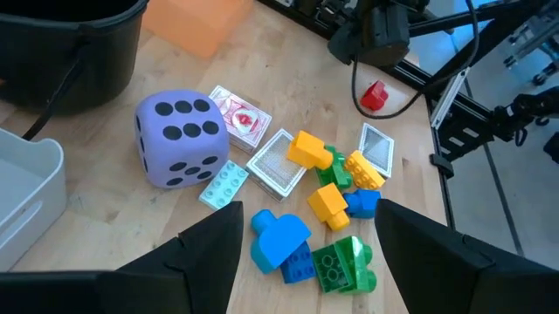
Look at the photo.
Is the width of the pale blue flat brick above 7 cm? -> no
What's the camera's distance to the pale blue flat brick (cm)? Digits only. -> 33.8
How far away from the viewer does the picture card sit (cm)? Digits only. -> 38.8
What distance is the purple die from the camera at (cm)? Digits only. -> 26.4
